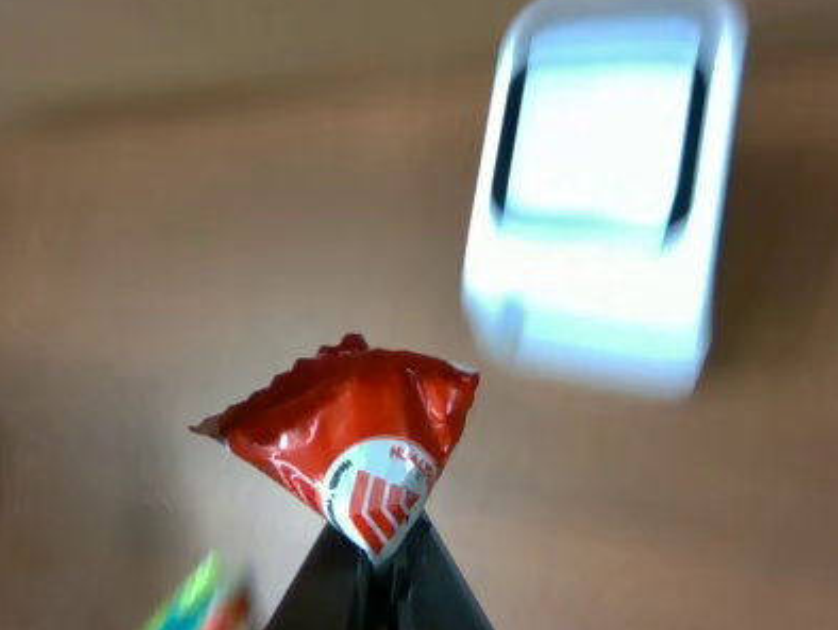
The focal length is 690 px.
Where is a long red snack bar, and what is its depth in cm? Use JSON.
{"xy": [347, 430], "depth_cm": 7.9}
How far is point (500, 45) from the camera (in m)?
0.39
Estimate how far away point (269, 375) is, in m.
0.36
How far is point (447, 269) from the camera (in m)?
0.35
